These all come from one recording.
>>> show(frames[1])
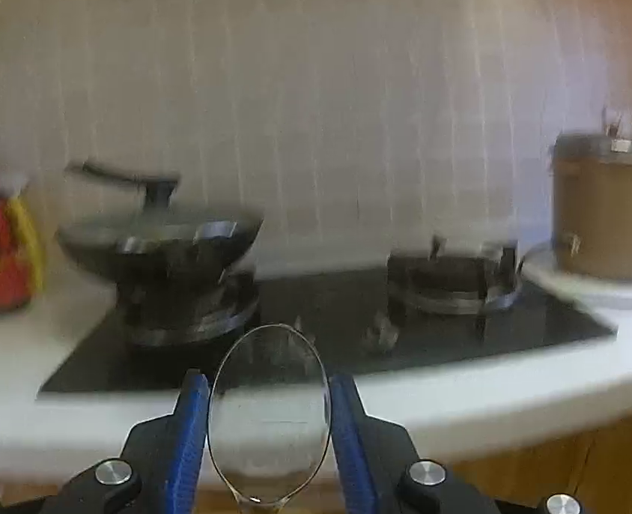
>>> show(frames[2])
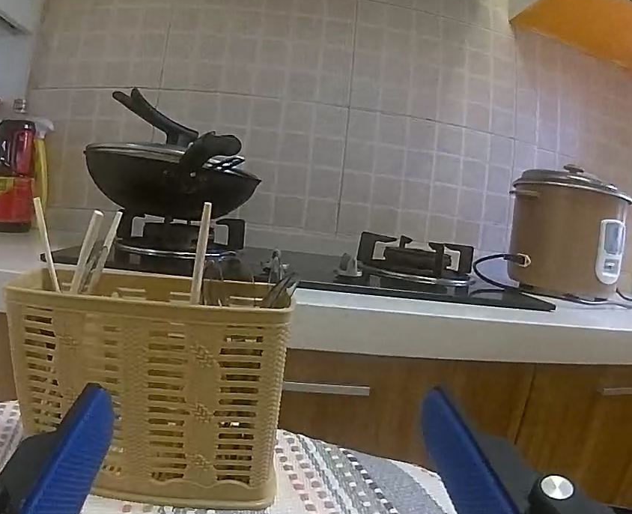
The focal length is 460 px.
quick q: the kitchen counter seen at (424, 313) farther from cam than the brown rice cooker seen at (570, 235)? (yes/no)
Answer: no
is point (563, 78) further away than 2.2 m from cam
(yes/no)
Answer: no
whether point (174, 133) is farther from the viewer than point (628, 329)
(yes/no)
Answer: yes
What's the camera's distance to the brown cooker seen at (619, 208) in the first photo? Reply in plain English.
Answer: About 0.648 m from the camera.
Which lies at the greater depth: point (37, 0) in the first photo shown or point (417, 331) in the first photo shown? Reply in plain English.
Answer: My answer is point (37, 0) in the first photo shown.
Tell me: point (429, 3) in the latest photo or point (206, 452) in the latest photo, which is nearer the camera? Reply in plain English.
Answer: Point (206, 452) in the latest photo is closer to the camera.
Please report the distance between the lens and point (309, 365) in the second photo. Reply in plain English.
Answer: It's 0.485 m away.
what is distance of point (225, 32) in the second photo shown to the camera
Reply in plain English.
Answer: The camera is 0.993 m from point (225, 32) in the second photo shown.
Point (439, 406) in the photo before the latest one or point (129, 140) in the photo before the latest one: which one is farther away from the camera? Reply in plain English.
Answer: My answer is point (129, 140) in the photo before the latest one.
